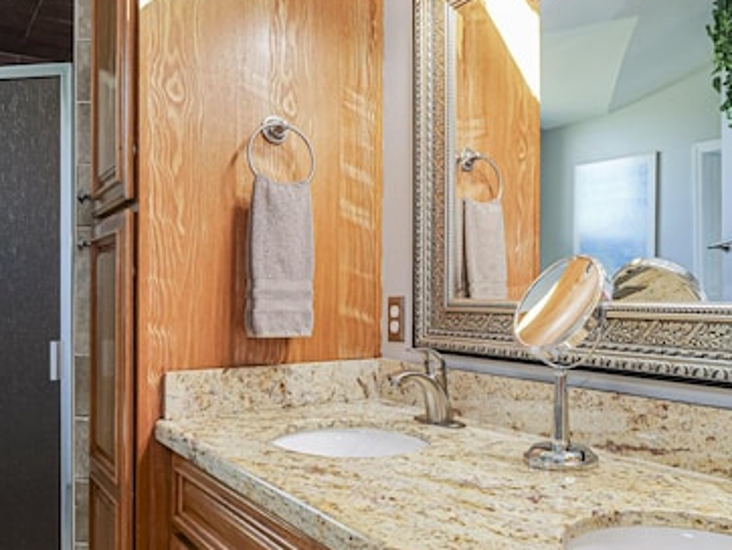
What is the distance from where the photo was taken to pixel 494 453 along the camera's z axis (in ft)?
4.04

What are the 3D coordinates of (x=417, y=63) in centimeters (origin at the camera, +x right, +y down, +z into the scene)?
(13, -53, 179)

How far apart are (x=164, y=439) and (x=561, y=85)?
3.67ft

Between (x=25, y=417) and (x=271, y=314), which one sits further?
(x=25, y=417)

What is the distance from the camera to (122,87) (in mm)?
1689

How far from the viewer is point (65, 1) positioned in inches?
100.0

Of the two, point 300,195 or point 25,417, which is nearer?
point 300,195

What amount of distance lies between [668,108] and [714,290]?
33 centimetres

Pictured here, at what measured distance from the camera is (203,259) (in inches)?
66.6

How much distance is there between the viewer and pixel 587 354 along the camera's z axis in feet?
4.07

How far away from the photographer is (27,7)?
2.59m

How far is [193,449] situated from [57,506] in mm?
1052

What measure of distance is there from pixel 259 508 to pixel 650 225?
81 cm

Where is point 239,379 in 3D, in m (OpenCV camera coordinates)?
(-0.30, 0.25, 1.72)

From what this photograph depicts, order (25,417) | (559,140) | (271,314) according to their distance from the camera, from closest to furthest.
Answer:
1. (559,140)
2. (271,314)
3. (25,417)

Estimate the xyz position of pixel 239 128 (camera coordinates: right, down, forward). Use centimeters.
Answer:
(-30, -35, 174)

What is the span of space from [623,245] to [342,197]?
842mm

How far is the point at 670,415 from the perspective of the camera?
1092 millimetres

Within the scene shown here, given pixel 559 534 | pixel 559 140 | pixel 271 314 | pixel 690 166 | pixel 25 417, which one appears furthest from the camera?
pixel 25 417

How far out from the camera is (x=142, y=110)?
162 cm

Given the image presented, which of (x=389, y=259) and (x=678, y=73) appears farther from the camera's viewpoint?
(x=389, y=259)

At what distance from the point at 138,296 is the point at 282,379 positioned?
1.31ft

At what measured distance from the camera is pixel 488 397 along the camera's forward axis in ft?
4.95
